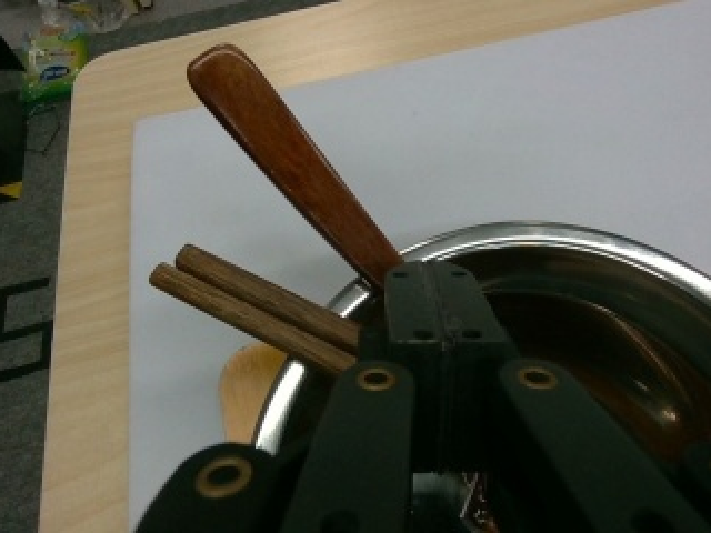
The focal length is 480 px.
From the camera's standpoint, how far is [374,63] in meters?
0.267

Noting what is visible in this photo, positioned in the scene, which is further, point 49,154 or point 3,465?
point 49,154

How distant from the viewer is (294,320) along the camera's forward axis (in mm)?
101

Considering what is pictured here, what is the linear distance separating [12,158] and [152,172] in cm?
117.2

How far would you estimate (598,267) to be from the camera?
0.127 m

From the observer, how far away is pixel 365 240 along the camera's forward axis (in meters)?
0.107

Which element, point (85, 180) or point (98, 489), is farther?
point (85, 180)

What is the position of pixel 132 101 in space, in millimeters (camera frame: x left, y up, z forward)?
(124, 92, 276)

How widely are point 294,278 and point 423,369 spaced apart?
0.118 metres

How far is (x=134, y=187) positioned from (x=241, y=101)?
0.118 m

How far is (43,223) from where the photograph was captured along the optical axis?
42.00 inches

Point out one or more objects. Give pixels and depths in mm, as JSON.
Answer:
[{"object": "steel bowl", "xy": [694, 334], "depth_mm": 120}, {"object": "brown wooden spoon handle", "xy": [283, 149], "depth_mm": 124}]

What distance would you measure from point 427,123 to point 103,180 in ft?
0.540

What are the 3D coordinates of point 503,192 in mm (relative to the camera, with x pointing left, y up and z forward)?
(-61, 31, 196)

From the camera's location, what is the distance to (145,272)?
0.198 meters

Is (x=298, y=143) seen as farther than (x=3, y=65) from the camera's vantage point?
No

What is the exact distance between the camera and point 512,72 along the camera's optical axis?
22.6 centimetres

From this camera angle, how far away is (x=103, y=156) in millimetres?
259
